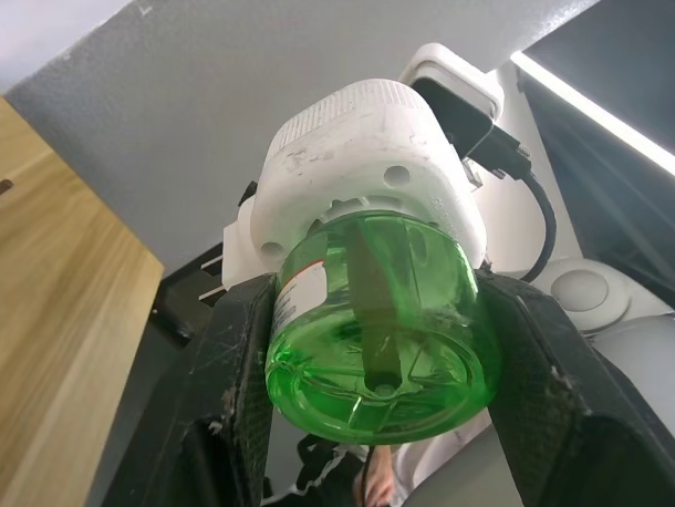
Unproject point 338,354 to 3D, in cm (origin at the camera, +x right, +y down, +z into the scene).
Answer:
(0.0, 1.7, 7.4)

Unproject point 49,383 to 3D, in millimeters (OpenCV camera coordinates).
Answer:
(-219, 99, 329)

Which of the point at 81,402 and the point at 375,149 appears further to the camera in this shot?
the point at 81,402

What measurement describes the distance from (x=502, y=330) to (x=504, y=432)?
0.058 feet

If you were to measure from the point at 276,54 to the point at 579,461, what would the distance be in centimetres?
71.8

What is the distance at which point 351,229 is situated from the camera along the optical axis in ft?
0.284

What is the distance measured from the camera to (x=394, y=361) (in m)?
0.073

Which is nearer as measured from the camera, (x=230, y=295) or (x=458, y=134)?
(x=230, y=295)

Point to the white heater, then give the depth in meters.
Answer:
[366, 151], 0.091 meters

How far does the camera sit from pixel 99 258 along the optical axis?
466 millimetres

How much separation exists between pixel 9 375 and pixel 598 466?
1.200 ft

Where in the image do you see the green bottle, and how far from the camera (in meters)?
[377, 340], 0.071 meters

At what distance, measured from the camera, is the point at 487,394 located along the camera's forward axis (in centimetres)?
7.7

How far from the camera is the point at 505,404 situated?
2.97 inches

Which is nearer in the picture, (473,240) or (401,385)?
(401,385)

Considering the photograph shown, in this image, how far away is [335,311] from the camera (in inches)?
2.73

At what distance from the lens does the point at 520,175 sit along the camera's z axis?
0.672 ft

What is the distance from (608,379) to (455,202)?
0.047 metres

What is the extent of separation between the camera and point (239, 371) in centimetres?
6.3
